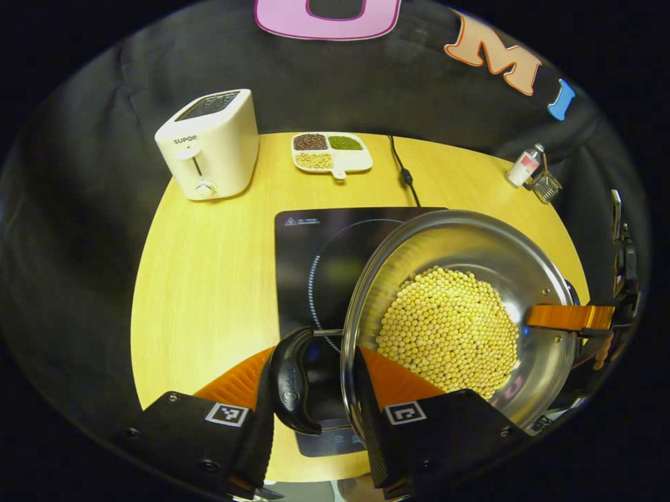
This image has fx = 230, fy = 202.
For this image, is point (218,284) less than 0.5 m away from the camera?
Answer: Yes.
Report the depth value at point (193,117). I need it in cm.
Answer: Around 23.1 cm.
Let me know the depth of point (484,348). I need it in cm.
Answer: Around 17.1 cm.
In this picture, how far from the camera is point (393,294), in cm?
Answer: Around 20.1 cm.
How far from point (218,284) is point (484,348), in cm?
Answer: Around 31.8 cm.
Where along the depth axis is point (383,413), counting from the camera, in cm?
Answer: Around 6.5 cm.
